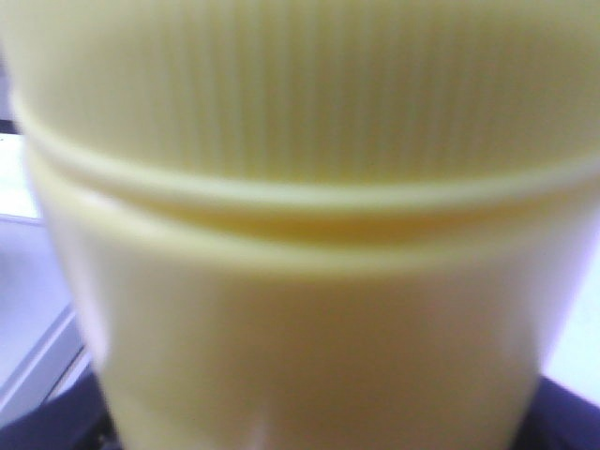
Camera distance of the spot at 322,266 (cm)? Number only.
6.9
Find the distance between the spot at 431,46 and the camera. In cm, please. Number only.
8.8
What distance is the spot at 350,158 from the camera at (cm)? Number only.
8.8
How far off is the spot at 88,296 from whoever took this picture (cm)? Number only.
7.9
